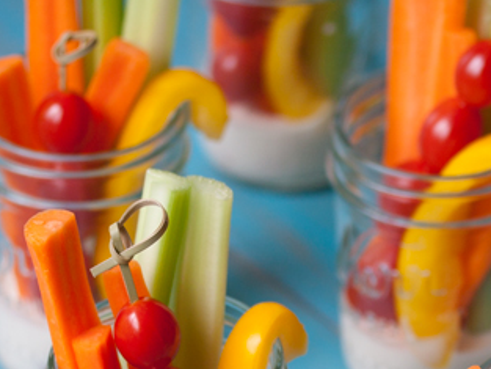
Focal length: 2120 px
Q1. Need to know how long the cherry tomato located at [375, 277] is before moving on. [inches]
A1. Approx. 1.2 in

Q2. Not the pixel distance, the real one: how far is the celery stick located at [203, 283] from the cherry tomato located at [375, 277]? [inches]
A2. Approx. 4.9 in

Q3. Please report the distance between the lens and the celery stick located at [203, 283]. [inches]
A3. Approx. 25.2 in

